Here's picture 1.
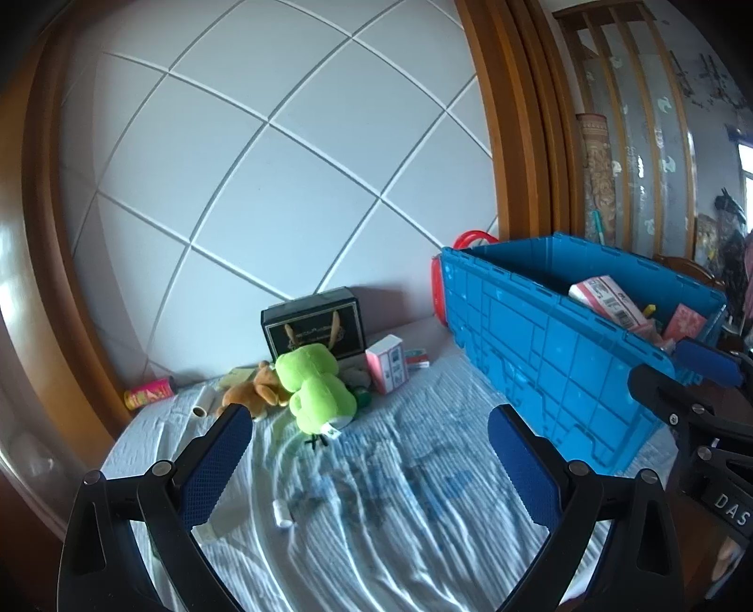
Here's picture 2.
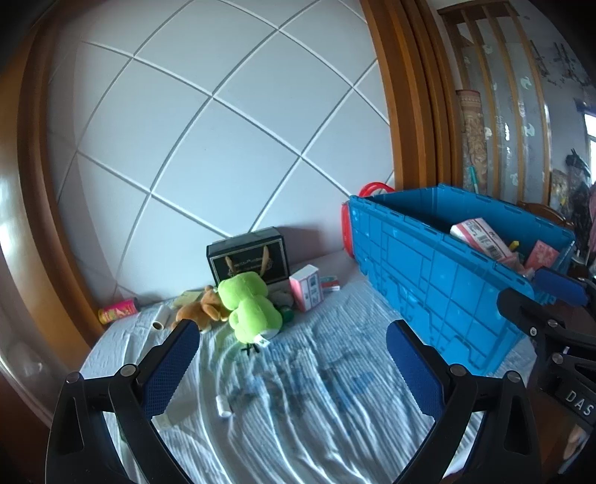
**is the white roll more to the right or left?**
Left.

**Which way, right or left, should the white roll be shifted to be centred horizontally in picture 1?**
Right.

